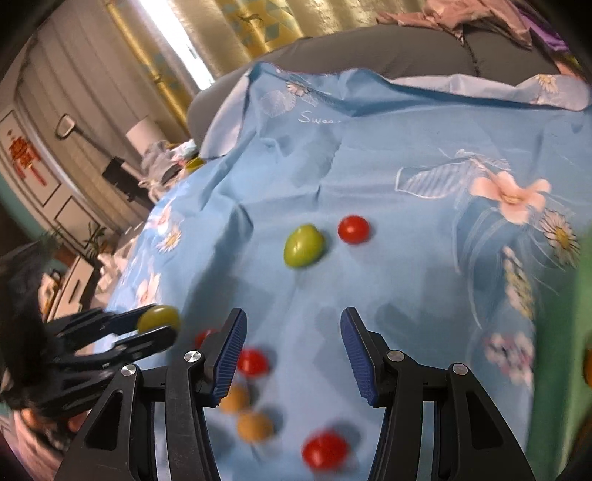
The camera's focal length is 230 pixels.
Operator: Is the yellow fruit at 159,316 the wrong answer to 'which is more to the right in this image, the yellow fruit at 159,316 or the green fruit at 305,244?'
Robot: yes
Operator: To separate the red tomato at 354,228 from the yellow fruit at 159,316 by inserting the gripper between them, on which side of the red tomato at 354,228 does it enter in the image, left or right?
Robot: left
